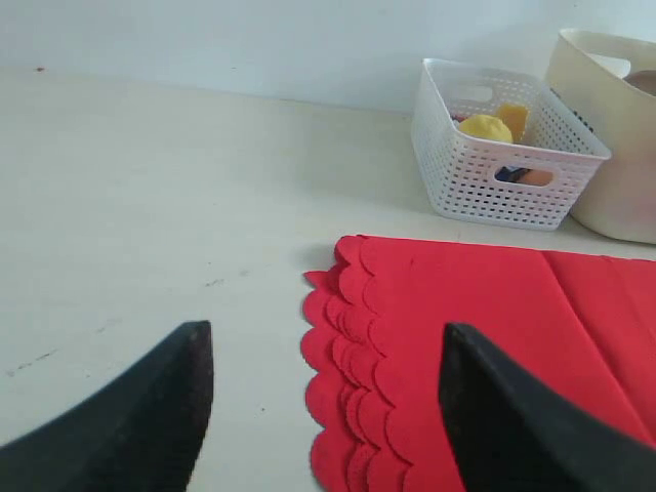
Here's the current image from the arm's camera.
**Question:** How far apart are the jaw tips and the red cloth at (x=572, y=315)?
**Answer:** 33.6 centimeters

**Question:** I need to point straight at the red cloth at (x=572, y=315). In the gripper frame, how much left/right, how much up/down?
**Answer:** 18.9 centimeters right and 13.3 centimeters down

